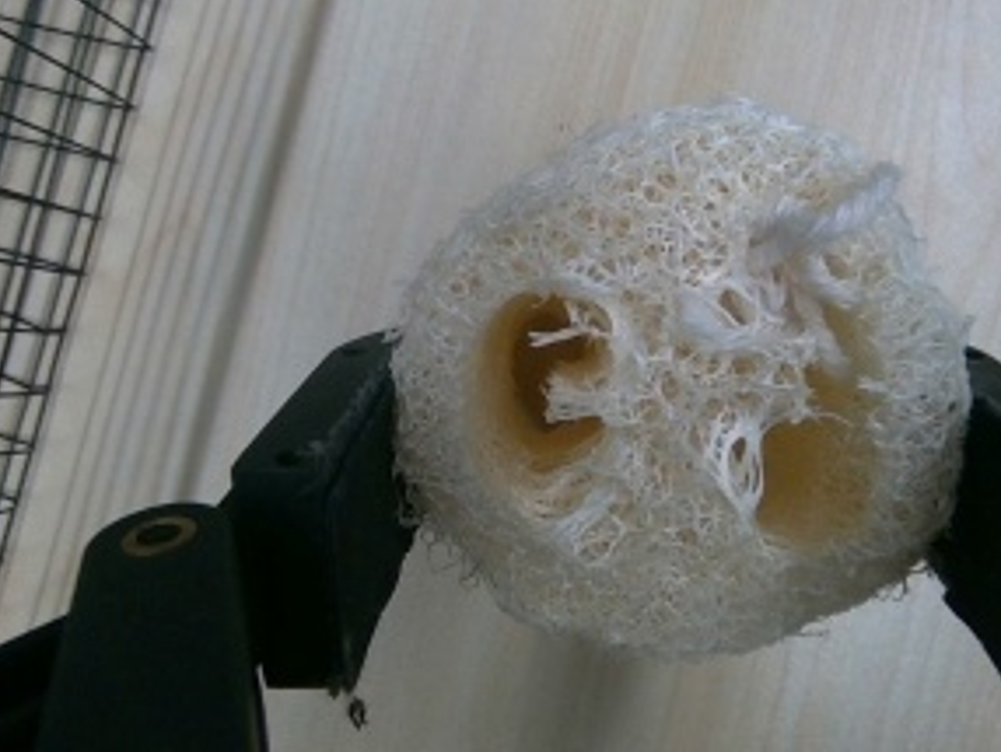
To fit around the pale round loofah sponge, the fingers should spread 60mm.
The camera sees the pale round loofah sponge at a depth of 78mm.
